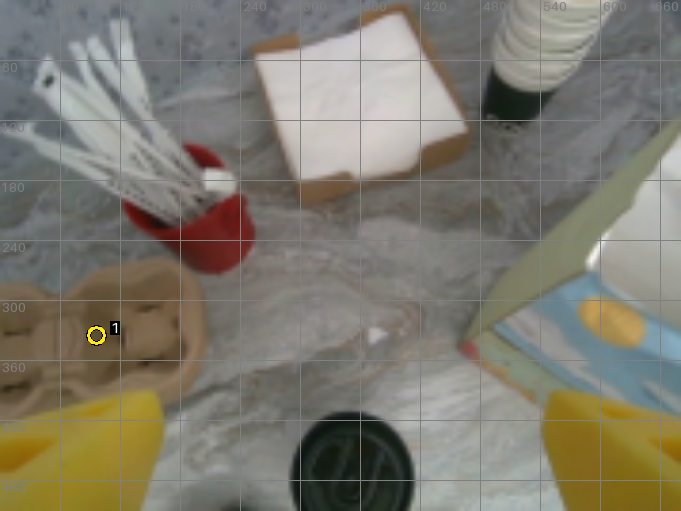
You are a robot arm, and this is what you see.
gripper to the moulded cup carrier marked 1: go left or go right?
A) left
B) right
A) left
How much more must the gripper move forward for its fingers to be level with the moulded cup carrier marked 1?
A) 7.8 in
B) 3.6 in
A) 7.8 in
